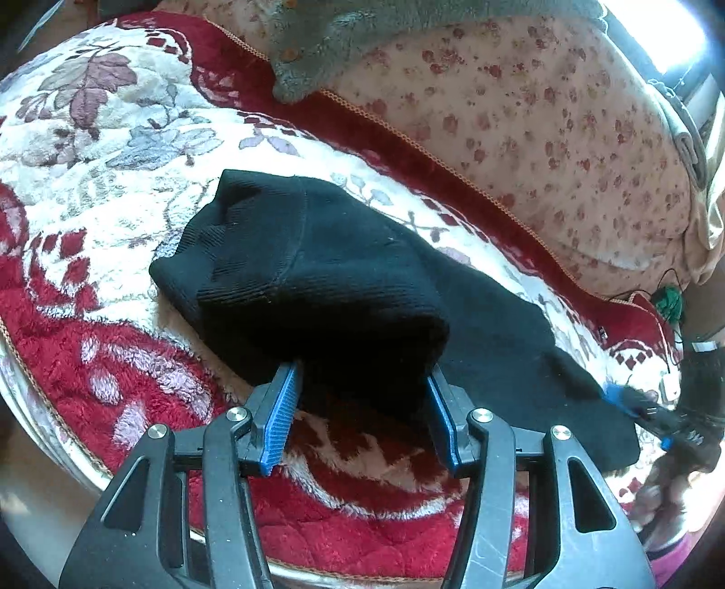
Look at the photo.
I'm wondering how far the spot at (268, 319) is from the spot at (130, 258). (in metres) Round it. 0.13
I'm wondering how far the spot at (427, 466) is from the spot at (500, 175). (in metres) Round it. 0.42
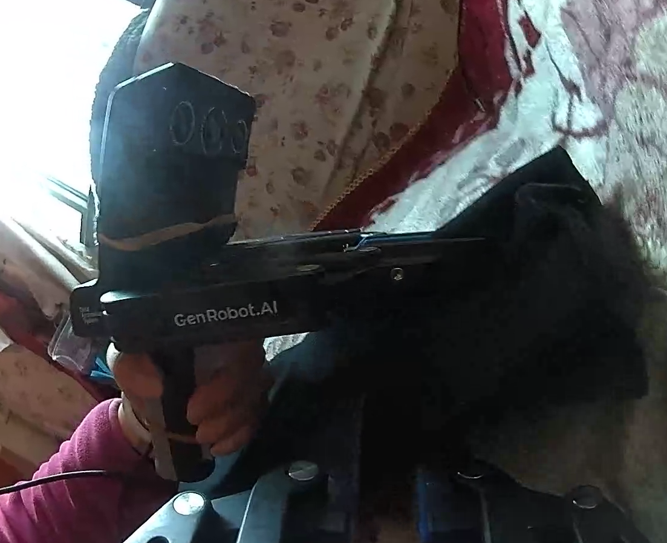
I'm wondering how far the spot at (534, 402) is from the spot at (450, 477). (in metres) Round it. 0.05
I'm wondering how far the spot at (87, 93) is from the spot at (435, 3). (in metres) Round it. 1.65
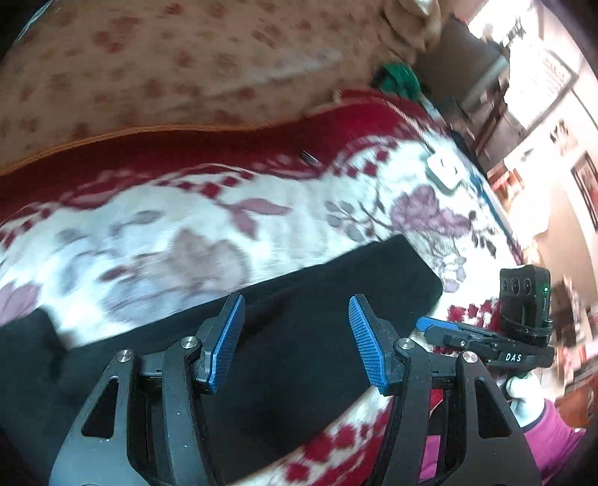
I'm wondering how far the spot at (230, 417) is from the spot at (135, 254). (in metres) Round it. 0.14
I'm wondering how far the spot at (185, 223) is from the spot at (109, 248). (in metres) Round it. 0.07
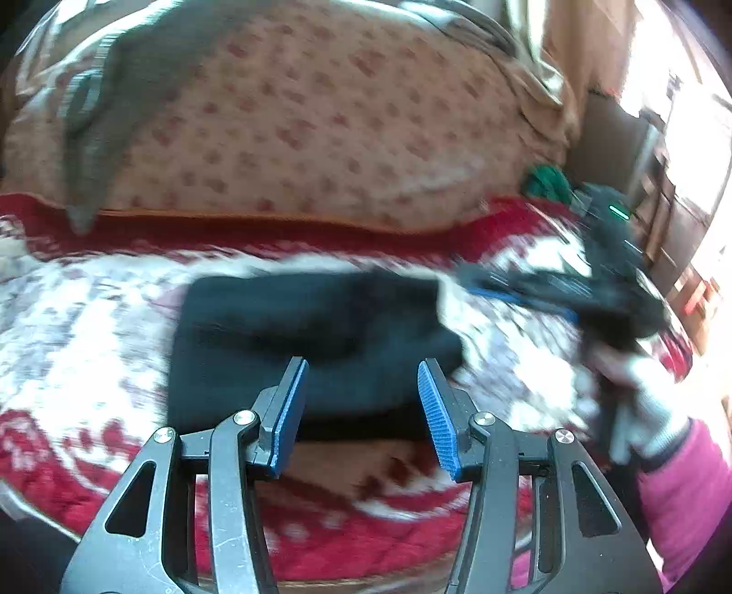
I'm wondering how far the spot at (299, 118) is from the spot at (573, 137). (in metres) Round it. 0.74
I'm wondering how far the spot at (508, 108) is from the spot at (344, 176). (in metres) Round it. 0.47
